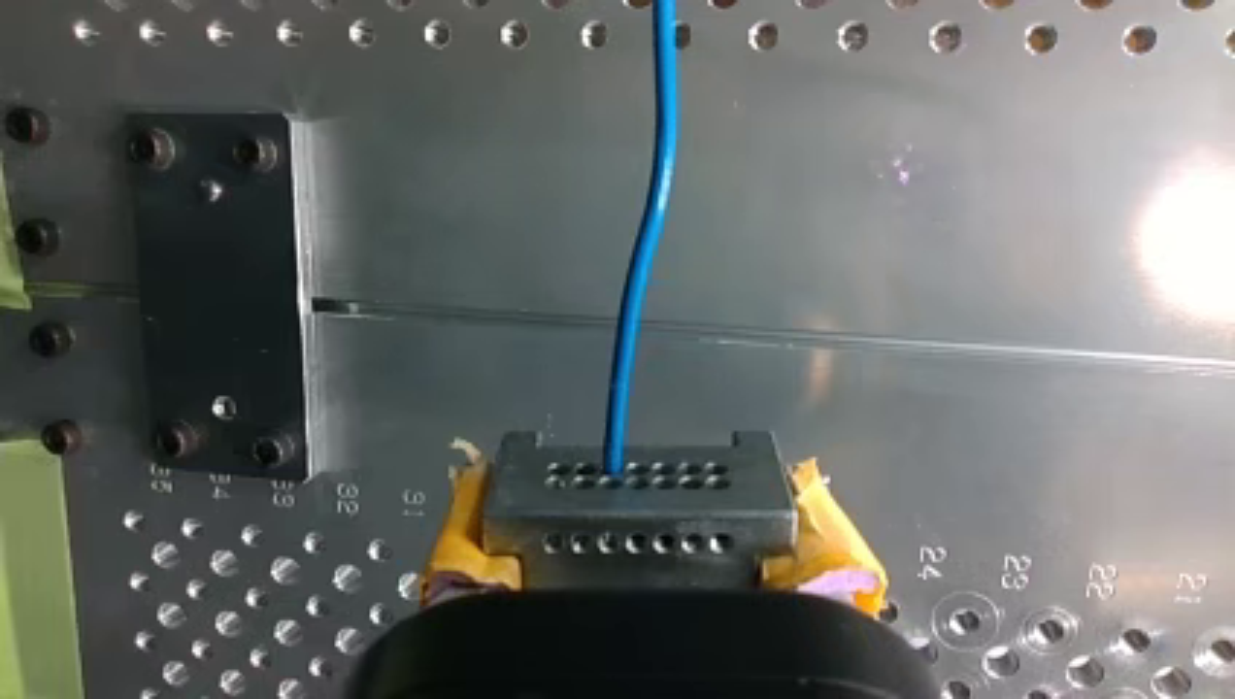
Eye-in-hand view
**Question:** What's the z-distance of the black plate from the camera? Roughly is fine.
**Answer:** 9 inches

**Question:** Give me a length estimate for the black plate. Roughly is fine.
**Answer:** 4 inches

